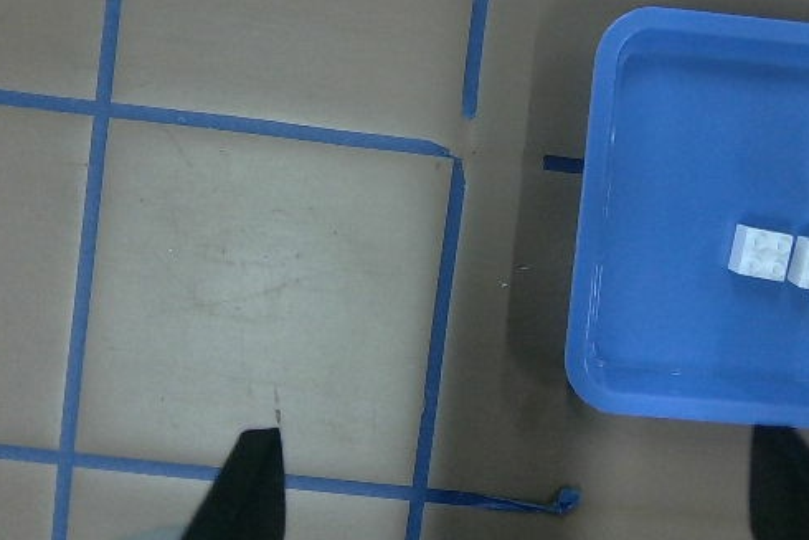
Query: the block at (760,255) less than 70 centimetres from the end effector fingertips
(yes/no)
Result: Yes.
Query: Could you estimate how far the tray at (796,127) is from the fingertips of the gripper (cm)?
Result: 43.6 centimetres.
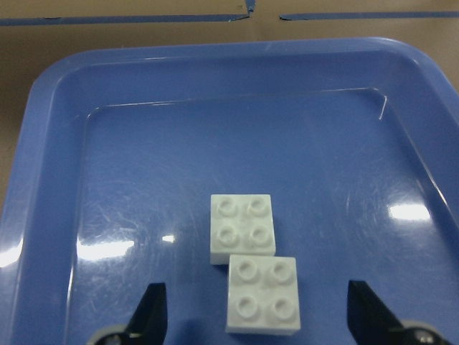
Query: the tray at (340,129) less than 20 centimetres from the end effector fingertips
(yes/no)
Result: Yes.
Query: Could you estimate how far the block at (263,305) is from the fingertips of the gripper (cm)?
Result: 1.2 centimetres.
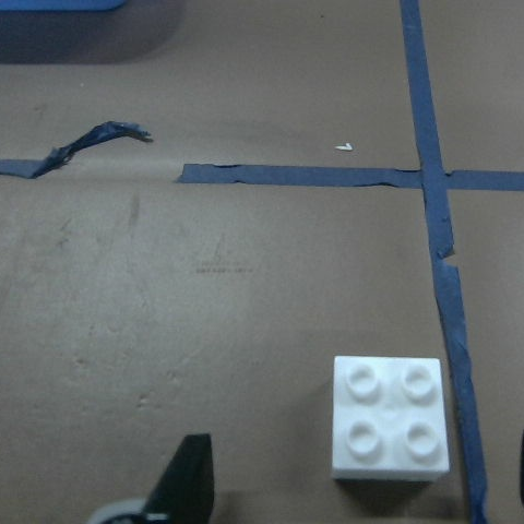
Query: the block at (388,428) less than 5.6 centimetres from the end effector fingertips
(yes/no)
Result: Yes.
